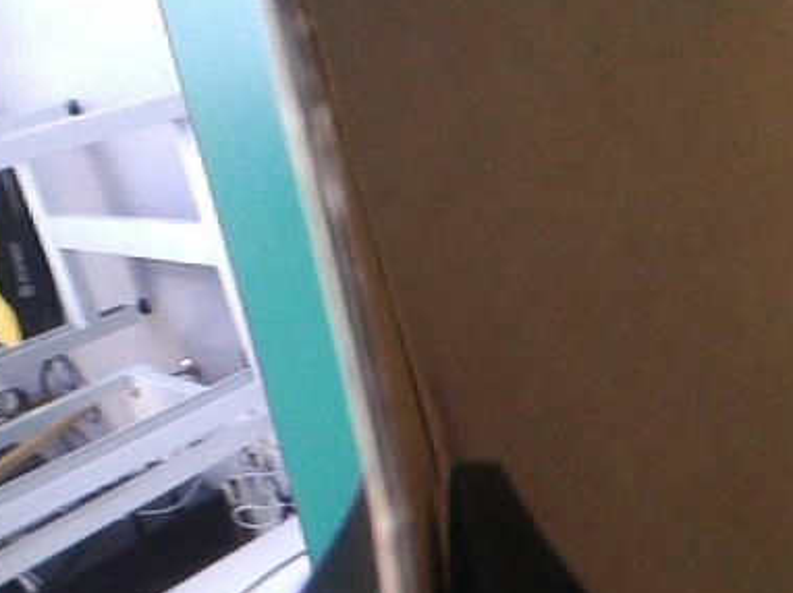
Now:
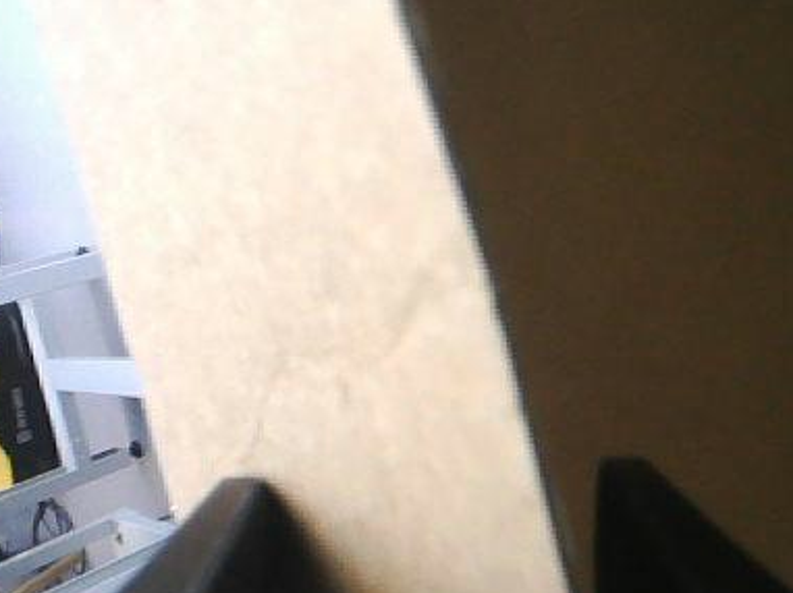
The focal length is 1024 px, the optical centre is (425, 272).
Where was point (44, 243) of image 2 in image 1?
[30, 95]
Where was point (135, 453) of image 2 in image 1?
[144, 309]
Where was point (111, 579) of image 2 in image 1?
[138, 433]
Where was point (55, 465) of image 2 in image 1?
[62, 321]
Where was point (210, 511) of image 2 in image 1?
on the gripper
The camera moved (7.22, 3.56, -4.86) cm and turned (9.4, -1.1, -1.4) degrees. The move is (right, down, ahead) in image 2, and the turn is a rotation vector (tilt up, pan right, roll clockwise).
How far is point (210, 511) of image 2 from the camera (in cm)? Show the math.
In image 1: it moves with the camera, so can't triangulate
Depth by eye: about 10.5 cm
